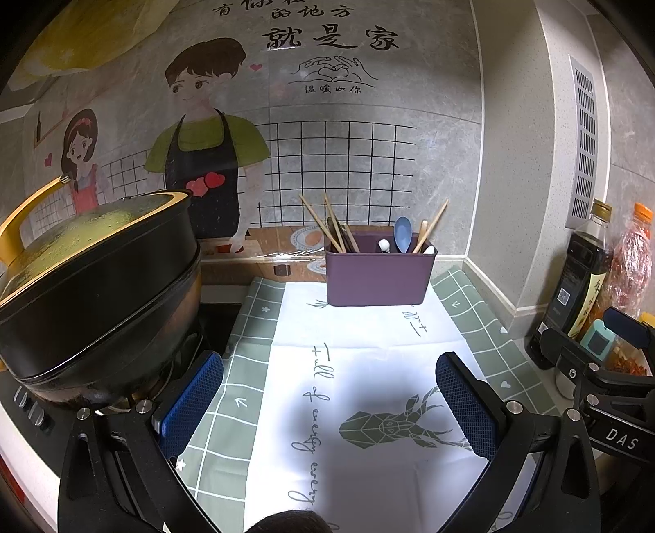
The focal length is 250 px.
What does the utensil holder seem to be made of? It seems to be made of plastic.
Given pixel x=416, y=150 and pixel x=178, y=372, return the one closer to the camera. Pixel x=178, y=372
As seen in the photo, which lies farther from the camera: pixel x=256, y=396 or the purple plastic holder at x=379, y=279? The purple plastic holder at x=379, y=279
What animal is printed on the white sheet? A geometric green deer head
Of pixel x=372, y=466 and pixel x=341, y=363, is the latter farther from the camera? True or false? True
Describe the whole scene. A kitchen counter is seen between two black gripper jaws with blue pads. A dark lidded pot sits on the left, a utensil holder stands at the back, and bottles are on the right. The wall behind has cartoon people and Chinese writing on it.
Which has more distance from the camera: the blue spoon at x=402, y=234 or pixel x=384, y=444? The blue spoon at x=402, y=234
